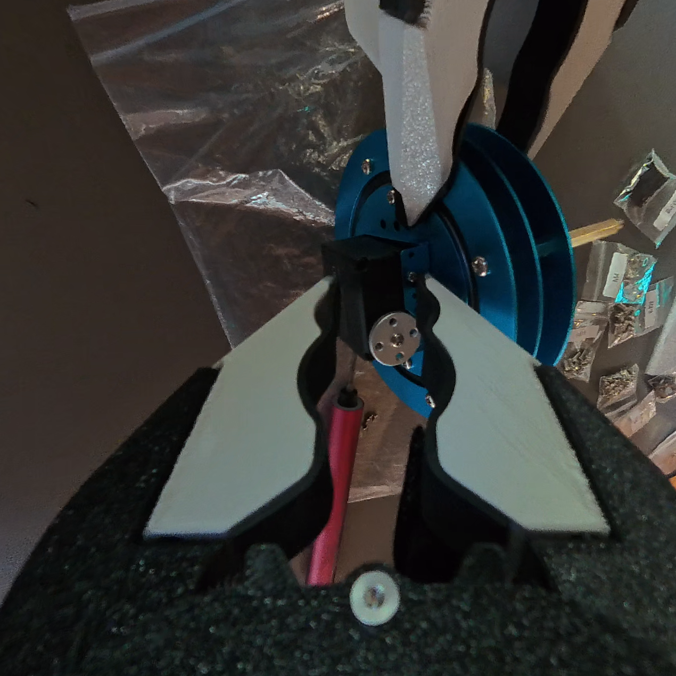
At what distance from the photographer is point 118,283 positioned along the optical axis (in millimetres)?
214

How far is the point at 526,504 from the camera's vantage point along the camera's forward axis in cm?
6.4

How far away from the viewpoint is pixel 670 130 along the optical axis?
0.802 feet

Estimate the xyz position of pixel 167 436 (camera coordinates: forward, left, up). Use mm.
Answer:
(82, 30, -18)

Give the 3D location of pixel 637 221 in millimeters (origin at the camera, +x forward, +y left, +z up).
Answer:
(265, -202, 78)

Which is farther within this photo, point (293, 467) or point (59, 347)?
point (59, 347)

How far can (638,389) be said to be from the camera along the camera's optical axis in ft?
1.093

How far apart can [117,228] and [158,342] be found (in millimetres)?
58

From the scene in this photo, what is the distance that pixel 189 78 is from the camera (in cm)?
18.6

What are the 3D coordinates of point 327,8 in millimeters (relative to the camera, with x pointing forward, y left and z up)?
(184, 3, 144)

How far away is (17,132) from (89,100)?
3.0 centimetres

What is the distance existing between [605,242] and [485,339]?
23.0 centimetres

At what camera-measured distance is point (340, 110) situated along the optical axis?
0.662 feet

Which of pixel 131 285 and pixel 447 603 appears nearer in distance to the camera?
pixel 447 603

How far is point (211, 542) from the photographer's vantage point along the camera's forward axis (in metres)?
0.065

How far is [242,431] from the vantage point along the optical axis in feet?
0.267

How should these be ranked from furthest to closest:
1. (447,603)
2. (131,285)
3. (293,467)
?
(131,285) > (293,467) > (447,603)

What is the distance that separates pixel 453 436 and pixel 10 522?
0.273m

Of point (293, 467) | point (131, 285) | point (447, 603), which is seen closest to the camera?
point (447, 603)

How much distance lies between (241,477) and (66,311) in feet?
0.597

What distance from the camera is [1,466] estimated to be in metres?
0.238

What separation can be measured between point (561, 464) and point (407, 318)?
0.280ft
